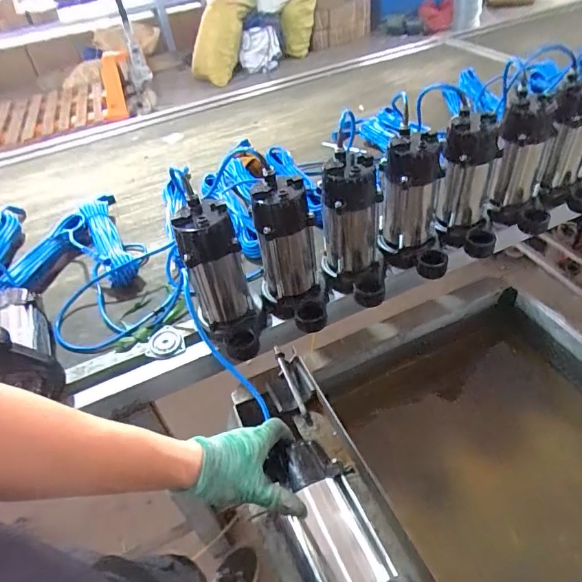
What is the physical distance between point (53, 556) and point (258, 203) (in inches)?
20.73

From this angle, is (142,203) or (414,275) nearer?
(414,275)

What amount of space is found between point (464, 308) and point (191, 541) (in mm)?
964

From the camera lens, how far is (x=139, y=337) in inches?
33.57

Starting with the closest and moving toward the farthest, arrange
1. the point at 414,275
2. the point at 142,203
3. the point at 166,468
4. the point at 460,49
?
the point at 166,468 < the point at 414,275 < the point at 142,203 < the point at 460,49

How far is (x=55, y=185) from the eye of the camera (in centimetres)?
143.9

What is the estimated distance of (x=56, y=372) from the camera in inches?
28.94

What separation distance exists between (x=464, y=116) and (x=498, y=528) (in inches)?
27.63

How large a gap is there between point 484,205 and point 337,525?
697 millimetres

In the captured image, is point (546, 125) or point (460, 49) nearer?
point (546, 125)

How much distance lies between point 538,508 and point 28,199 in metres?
1.541

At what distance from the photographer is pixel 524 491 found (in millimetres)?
736

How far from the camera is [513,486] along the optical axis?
744 mm

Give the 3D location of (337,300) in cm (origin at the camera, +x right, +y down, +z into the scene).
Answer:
(8.9, 1.8, 86.1)

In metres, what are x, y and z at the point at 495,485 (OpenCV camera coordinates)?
(0.343, 0.327, 0.748)

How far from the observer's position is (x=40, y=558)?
0.291m

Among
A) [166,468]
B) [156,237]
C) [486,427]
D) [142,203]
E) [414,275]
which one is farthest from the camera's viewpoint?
[142,203]

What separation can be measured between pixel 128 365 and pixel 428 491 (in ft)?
1.820

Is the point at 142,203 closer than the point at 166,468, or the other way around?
the point at 166,468

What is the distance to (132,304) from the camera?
944 mm

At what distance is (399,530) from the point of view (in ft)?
1.842

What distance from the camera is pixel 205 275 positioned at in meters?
0.737

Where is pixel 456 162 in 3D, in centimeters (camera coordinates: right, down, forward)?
(29.9, -23.2, 81.8)
